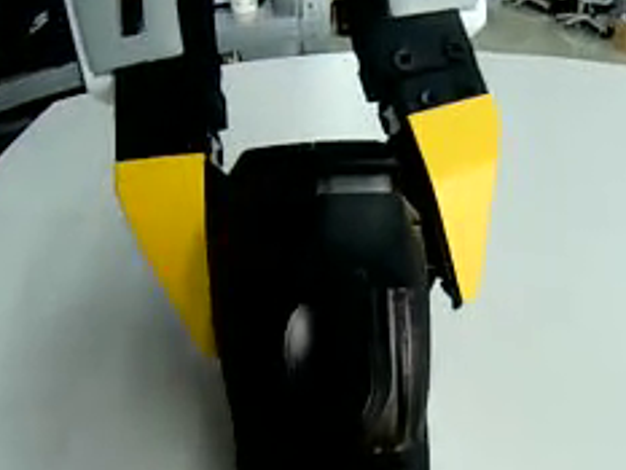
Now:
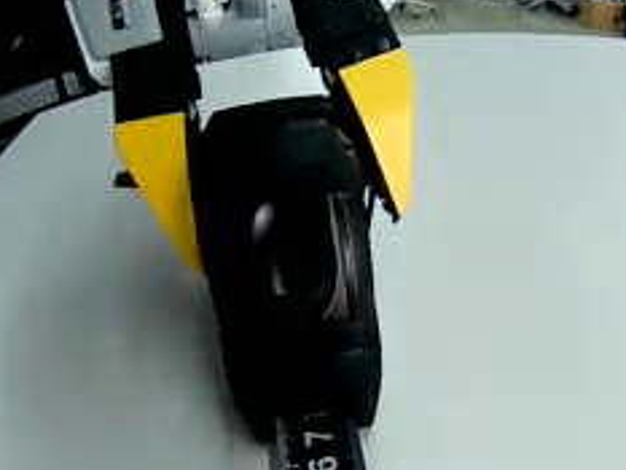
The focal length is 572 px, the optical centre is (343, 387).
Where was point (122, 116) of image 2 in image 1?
[124, 152]
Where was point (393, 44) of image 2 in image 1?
[478, 87]
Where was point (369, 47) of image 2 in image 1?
[448, 87]
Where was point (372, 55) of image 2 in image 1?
[451, 99]
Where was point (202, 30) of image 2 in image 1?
[229, 27]
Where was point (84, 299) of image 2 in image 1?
[85, 330]
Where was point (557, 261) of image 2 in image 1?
[612, 336]
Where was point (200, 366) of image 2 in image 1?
[210, 433]
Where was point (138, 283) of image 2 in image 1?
[145, 318]
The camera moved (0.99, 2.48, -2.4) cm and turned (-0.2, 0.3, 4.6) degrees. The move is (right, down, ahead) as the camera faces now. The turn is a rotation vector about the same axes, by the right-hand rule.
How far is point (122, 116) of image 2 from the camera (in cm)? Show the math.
In image 1: (124, 152)
Lens distortion: too large to triangulate
Depth ~ 14.1 cm
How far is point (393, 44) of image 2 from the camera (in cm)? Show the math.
In image 1: (478, 87)
Lens distortion: too large to triangulate
Depth ~ 14.1 cm
